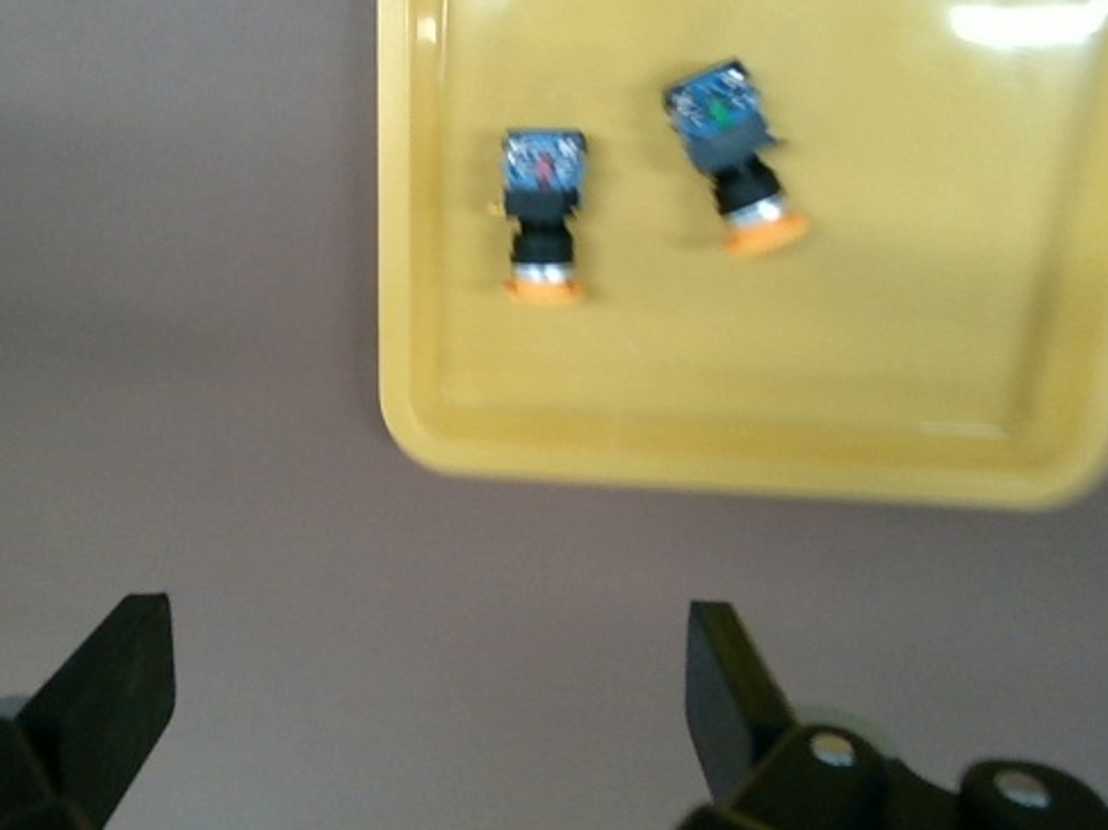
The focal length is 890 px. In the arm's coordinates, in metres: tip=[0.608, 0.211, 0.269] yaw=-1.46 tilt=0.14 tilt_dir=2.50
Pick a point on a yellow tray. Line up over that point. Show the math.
Yellow tray: pixel (443, 158)
Going straight down, the gripper lands at: (523, 300)
Gap right in the image ≈ -0.037 m
Gap up in the image ≈ 0.068 m
Image right, in the arm's axes = (cos(yaw), sin(yaw)) = (cos(-1.46), sin(-1.46)) = (0.111, -0.994)
Image up, in the arm's axes = (-sin(yaw), cos(yaw)) = (0.994, 0.111)
Move = gap right × image right + gap up × image up = -0.037 × (0.111, -0.994) + 0.068 × (0.994, 0.111) = (0.063, 0.044) m
New position = tip + move = (0.608, 0.211) + (0.063, 0.044) = (0.671, 0.255) m
Distance to move = √(0.063² + 0.044²) = 0.077 m
Lined up to begin with (within 0.02 m)? 0.077 ≥ 0.02, so no
